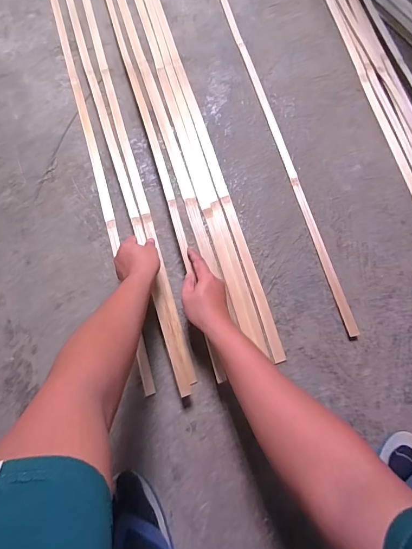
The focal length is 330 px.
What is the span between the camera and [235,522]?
1.976 feet

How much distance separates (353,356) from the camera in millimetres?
663

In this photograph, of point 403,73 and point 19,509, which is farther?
point 403,73

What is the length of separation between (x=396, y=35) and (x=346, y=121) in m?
0.28

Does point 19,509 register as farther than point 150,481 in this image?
No

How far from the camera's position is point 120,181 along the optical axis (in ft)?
2.30

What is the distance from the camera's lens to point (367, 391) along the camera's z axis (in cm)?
65.5

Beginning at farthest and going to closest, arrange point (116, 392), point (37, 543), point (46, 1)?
1. point (46, 1)
2. point (116, 392)
3. point (37, 543)

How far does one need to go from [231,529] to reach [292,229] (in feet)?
1.79

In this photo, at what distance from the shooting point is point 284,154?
0.76 meters

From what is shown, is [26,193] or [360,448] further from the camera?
[26,193]

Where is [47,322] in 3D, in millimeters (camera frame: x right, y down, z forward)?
(-310, 88, 657)

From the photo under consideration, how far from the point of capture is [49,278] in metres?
0.67

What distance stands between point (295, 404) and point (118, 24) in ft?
3.19

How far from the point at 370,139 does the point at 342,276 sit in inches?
13.76

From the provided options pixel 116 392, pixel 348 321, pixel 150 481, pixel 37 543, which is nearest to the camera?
pixel 37 543

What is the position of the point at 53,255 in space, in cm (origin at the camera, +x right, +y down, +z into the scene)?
(-32.0, -4.6, 68.6)

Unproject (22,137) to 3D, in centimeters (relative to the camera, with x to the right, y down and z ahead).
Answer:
(-43.6, -33.0, 74.3)

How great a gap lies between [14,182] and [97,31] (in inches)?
18.52

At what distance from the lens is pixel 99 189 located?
0.73m

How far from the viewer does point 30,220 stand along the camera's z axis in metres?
0.70

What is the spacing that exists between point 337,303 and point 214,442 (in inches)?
13.67

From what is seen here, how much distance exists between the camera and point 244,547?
0.59 metres
